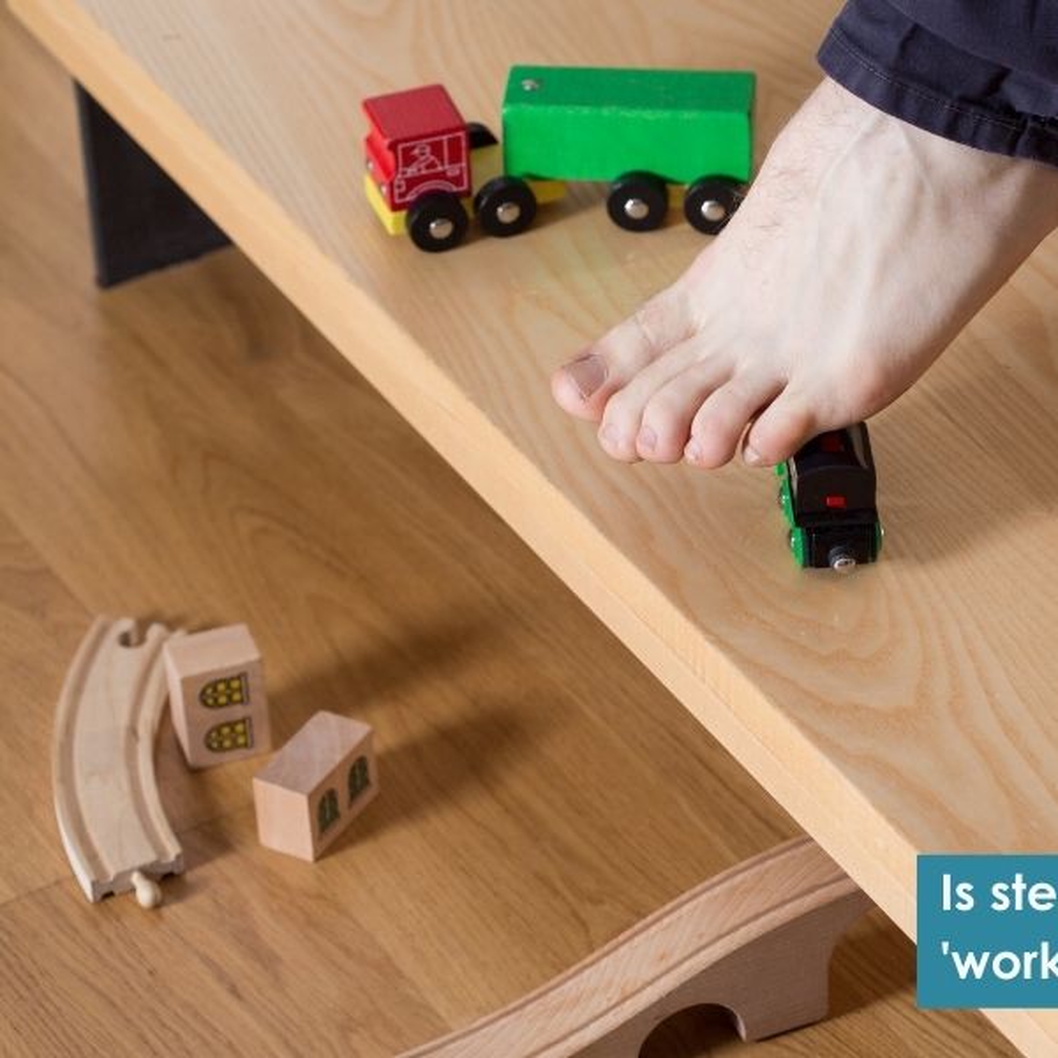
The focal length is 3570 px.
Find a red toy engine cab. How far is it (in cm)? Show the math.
Pixel: (420, 163)
Edges: (404, 90), (439, 249)
Apparent size = sqrt((439 - 404)**2 + (249 - 90)**2) = 163 px
Actual size ~ 6.0 cm
Distance = focal length * actual size / apparent size = 3570 * 6.0 / 163 = 131.4 cm
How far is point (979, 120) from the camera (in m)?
1.217
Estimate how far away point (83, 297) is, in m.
1.701
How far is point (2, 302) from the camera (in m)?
1.691
